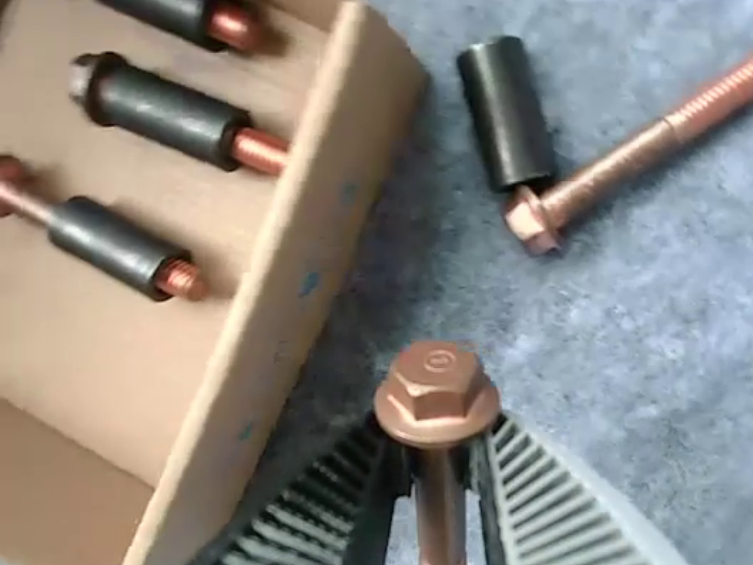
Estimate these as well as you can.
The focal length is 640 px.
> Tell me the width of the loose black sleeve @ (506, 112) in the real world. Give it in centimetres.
1.7 centimetres
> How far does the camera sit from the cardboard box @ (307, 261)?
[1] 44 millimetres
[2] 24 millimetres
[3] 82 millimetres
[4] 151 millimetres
4
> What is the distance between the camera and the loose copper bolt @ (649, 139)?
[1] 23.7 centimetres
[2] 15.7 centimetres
2
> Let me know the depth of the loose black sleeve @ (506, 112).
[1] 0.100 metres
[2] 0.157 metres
2
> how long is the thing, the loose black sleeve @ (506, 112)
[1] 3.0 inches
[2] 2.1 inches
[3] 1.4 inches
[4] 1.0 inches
3
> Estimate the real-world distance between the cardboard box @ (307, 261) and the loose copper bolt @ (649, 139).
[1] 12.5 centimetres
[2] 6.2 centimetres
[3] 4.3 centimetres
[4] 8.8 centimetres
4
